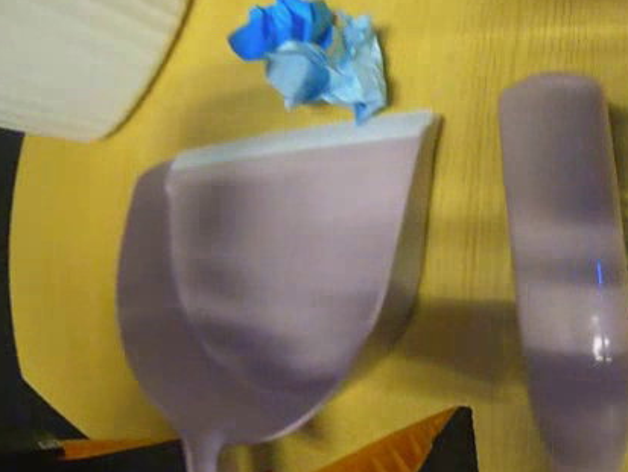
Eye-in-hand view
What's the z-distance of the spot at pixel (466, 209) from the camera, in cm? It's 19.8 centimetres away.
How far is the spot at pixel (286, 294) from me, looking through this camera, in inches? 10.0 inches from the camera.
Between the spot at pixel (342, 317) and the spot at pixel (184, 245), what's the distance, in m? Approximately 0.137 metres.
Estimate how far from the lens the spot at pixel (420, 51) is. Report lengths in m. It's about 0.223 metres away.
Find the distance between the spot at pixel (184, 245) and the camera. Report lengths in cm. 31.6 centimetres, roughly.
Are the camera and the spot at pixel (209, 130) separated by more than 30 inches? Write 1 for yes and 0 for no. 0
